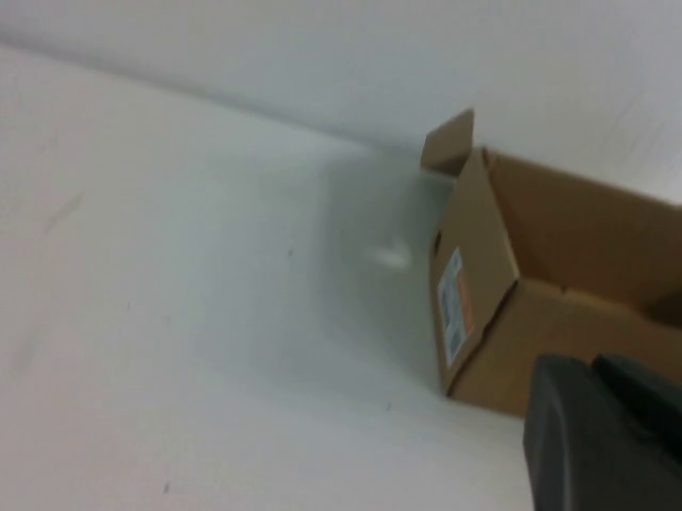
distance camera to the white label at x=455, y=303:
51 centimetres.
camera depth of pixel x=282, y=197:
65 centimetres.
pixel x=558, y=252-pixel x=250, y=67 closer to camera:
Pixel x=558, y=252.
